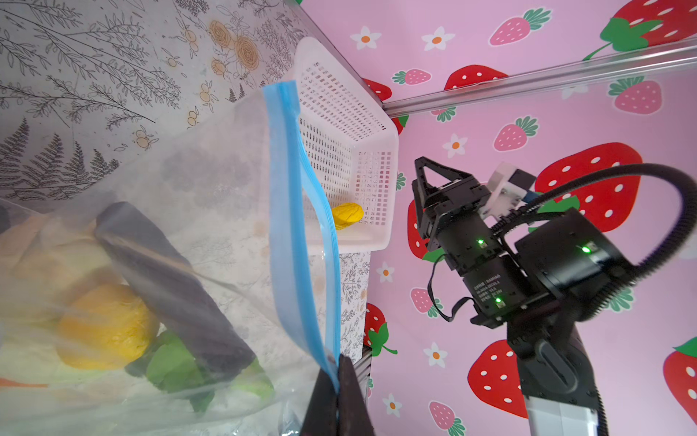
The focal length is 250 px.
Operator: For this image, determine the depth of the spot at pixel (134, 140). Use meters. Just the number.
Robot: 0.253
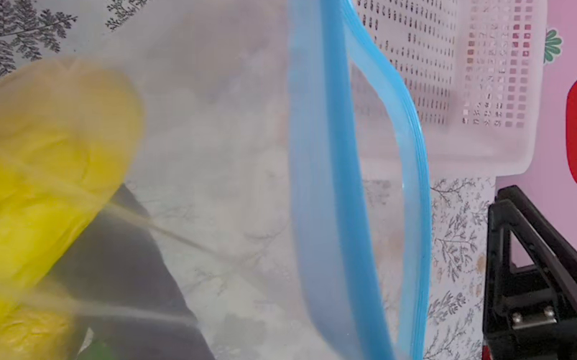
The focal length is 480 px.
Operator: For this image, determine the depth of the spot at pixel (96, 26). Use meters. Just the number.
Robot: 0.329
